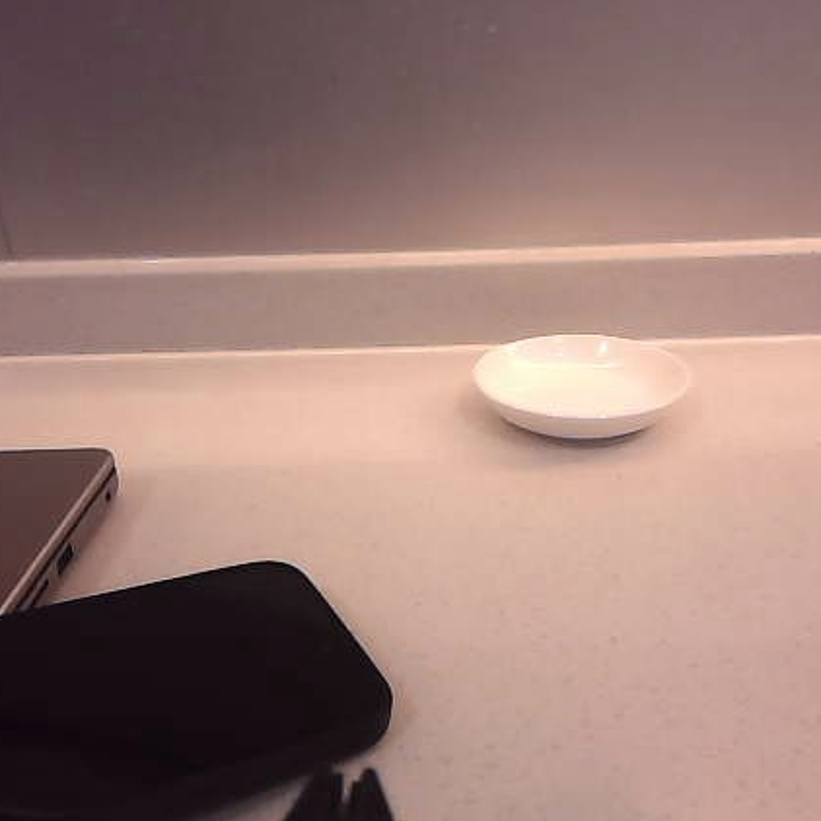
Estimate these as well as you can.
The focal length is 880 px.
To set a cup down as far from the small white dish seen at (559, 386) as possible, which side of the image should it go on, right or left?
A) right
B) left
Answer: B
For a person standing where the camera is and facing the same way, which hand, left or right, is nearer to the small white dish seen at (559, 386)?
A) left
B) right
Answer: B
